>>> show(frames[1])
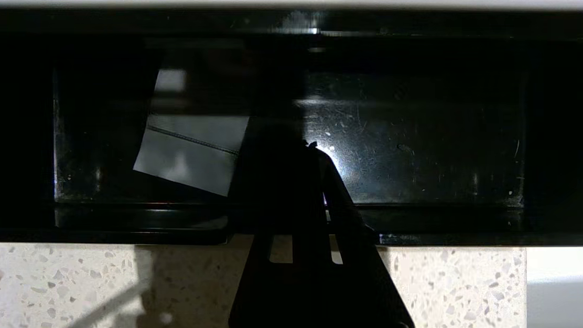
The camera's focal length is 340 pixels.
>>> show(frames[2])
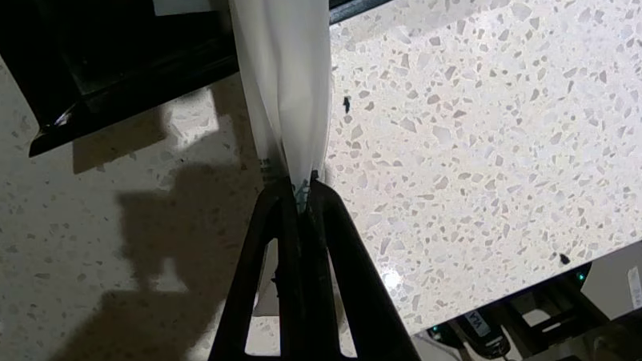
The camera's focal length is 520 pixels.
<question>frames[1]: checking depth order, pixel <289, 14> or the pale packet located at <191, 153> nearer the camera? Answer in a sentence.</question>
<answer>Between pixel <289, 14> and the pale packet located at <191, 153>, the one more in the foreground is pixel <289, 14>.</answer>
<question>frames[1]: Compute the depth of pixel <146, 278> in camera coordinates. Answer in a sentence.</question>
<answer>The estimated depth of pixel <146, 278> from the camera is 6.0 inches.</answer>
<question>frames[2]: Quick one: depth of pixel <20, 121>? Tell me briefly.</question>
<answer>The z-distance from the camera to pixel <20, 121> is 6.9 inches.</answer>
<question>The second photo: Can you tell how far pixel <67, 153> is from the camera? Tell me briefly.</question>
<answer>The depth of pixel <67, 153> is 7.2 inches.</answer>
